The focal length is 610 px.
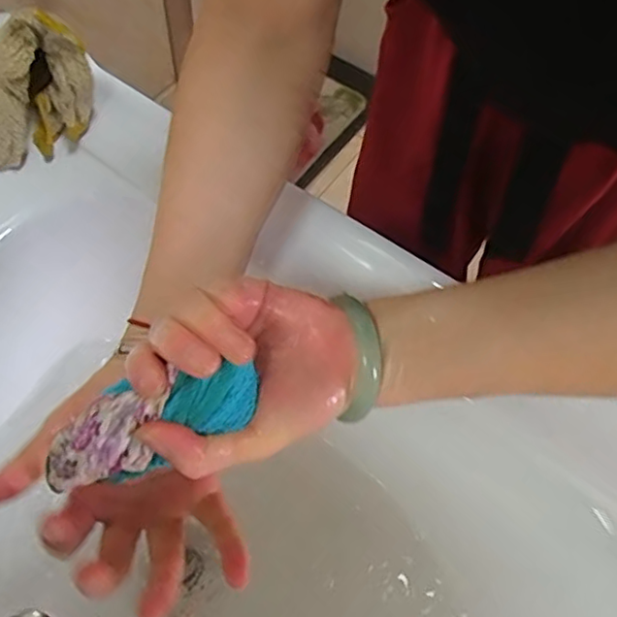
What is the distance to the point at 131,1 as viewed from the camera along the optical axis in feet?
2.055

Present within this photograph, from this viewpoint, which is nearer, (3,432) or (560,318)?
(560,318)

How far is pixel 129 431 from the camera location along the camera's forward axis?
0.289m

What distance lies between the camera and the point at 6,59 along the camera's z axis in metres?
0.428

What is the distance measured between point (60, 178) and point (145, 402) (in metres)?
0.266

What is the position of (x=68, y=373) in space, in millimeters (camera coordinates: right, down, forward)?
(-192, 50, 489)

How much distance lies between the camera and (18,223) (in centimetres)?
46.3

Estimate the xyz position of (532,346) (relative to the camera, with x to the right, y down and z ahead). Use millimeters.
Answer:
(103, 16, 290)

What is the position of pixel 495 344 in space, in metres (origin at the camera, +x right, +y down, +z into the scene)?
(0.088, 0.016, 0.295)

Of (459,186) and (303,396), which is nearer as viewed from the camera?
(303,396)

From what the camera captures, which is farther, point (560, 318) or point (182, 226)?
point (182, 226)

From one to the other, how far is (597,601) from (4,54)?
53.1 cm

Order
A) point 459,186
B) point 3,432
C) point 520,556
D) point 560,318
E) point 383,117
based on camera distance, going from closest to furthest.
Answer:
1. point 560,318
2. point 520,556
3. point 3,432
4. point 459,186
5. point 383,117

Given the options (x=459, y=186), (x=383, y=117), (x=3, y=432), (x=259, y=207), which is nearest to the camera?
(x=259, y=207)

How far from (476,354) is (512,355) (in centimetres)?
1.6

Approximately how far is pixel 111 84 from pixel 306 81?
21.9 centimetres

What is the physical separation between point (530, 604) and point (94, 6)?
2.076 feet

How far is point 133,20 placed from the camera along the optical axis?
641 mm

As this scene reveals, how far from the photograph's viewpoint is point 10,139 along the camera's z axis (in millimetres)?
451

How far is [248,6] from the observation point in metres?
0.296

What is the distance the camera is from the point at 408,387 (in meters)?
0.312

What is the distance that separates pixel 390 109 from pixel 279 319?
349 mm

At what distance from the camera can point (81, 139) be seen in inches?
18.96
